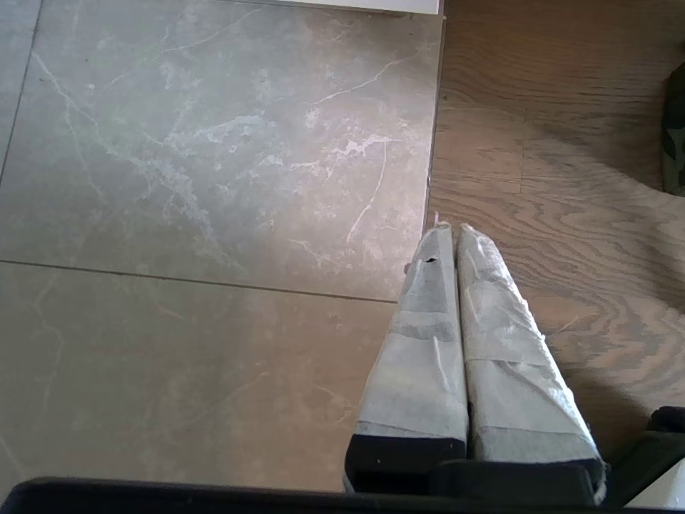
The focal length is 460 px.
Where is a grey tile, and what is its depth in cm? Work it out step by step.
Position in the image: (220, 154)
Opposite edges: (18, 116), (428, 160)
Size in pixels = √((428 - 18)² + (160 - 116)²) = 412 px
True size ≈ 60.5 cm
Distance = focal length · true size / size in pixels = 460 · 60.5 / 412 = 67.5 cm
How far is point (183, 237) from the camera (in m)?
0.644
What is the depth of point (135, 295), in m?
0.635
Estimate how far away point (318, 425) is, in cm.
61.4
